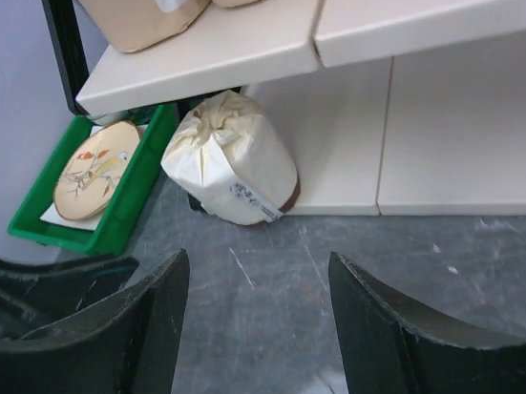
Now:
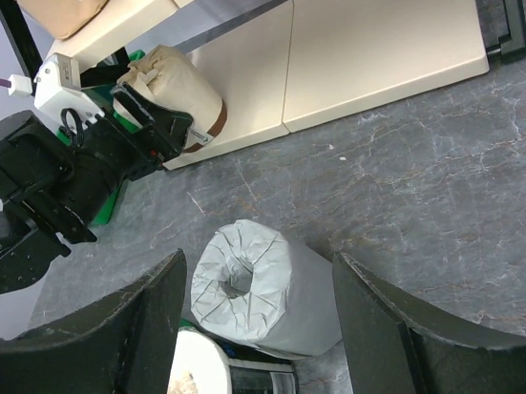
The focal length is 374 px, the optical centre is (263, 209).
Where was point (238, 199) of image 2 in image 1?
[301, 281]
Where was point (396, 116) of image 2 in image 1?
out of view
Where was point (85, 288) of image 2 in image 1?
hidden
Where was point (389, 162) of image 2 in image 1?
[523, 296]
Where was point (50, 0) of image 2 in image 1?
[125, 5]
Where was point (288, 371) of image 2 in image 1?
out of view
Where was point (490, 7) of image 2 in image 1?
out of view
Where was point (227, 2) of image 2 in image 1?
hidden
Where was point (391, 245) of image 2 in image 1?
out of view
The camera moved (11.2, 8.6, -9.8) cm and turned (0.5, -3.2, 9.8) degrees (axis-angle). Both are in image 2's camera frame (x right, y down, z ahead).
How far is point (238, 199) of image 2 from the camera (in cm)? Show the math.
In image 1: (301, 281)
Lens distortion: small
Corrected for the turn = (301, 281) rotated by (-0.5, 3.2, -9.8) degrees = (334, 276)
Parallax in x = 334 − 238 = 96 px
Pixels from centre = 334 − 263 = 71 px
Depth = (focal length × move right − pixels from centre × move ahead) / parallax = (374 × 11.2 − 71 × (-9.8)) / 96 = (4188.8 − (-695.8)) / 96 = 4884.6 / 96 = 50.9 cm
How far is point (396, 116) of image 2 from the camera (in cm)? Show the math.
In image 1: out of view, so can't triangulate
Estimated depth ≈ 41.4 cm
